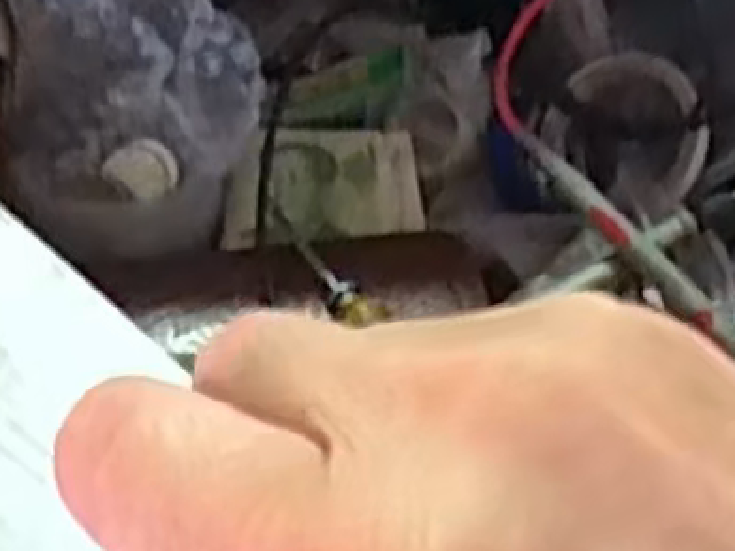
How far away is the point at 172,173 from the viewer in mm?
453

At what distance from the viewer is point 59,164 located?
1.476ft

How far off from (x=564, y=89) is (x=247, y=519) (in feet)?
1.27

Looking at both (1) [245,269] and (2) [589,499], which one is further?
(1) [245,269]

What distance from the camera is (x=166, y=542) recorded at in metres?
0.15

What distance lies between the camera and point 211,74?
43.9 cm

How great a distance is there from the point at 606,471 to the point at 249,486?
4.0 centimetres

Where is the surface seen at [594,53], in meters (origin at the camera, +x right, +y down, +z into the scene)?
(0.085, -0.083, 0.510)

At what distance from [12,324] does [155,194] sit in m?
0.16

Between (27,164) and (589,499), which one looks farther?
(27,164)

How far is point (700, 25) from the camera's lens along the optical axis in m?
0.53

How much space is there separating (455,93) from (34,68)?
15.4cm

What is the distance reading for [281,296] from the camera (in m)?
0.45

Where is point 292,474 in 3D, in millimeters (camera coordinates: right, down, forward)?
(-9, 23, 152)

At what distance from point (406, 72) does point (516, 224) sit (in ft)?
0.23

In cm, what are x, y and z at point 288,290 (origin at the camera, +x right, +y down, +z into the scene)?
(-2.7, 0.5, 44.8)

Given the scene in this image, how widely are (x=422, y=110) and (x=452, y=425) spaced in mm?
367

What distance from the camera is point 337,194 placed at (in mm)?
499

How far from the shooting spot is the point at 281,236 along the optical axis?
0.46 meters

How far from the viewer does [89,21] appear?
0.44 m
